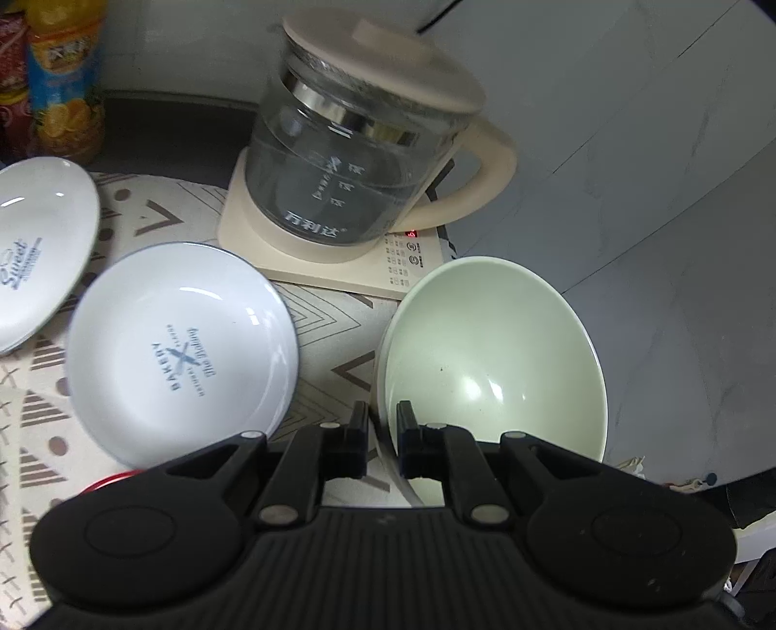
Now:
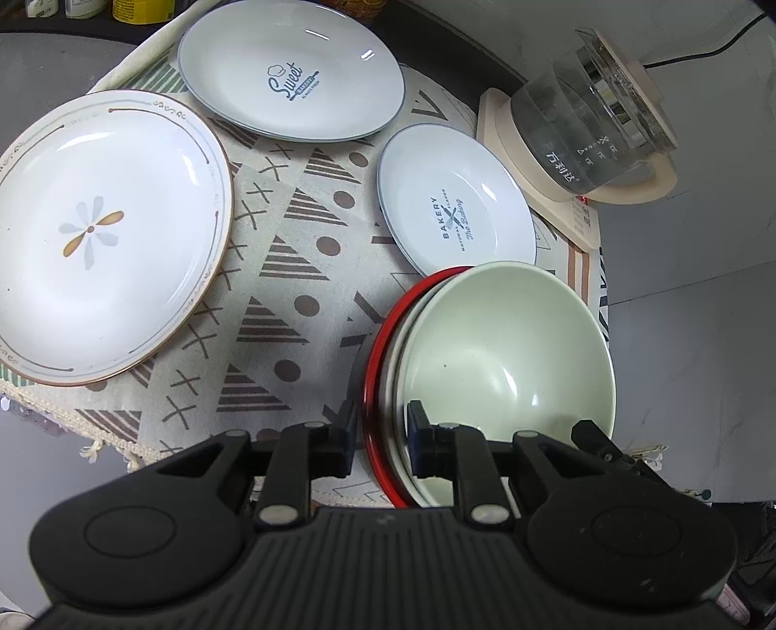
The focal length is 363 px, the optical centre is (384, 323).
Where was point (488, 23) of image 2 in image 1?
[222, 71]
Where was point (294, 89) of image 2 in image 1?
[18, 273]
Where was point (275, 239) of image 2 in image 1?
[21, 450]
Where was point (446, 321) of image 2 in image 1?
hidden
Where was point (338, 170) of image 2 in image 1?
[57, 353]
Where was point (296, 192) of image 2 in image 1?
[27, 395]
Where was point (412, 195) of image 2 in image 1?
[131, 350]
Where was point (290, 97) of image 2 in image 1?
[15, 286]
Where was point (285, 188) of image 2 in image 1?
[19, 394]
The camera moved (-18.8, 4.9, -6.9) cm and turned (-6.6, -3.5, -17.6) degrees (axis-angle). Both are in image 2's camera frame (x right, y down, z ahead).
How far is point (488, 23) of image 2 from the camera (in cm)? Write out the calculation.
Same point in image 1: (222, 71)
Lens distortion: too large to triangulate
Depth by eye ≈ 31.8 cm
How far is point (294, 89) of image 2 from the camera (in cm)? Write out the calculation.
Same point in image 1: (18, 273)
Lens distortion: too large to triangulate
Depth by eye ≈ 25.9 cm
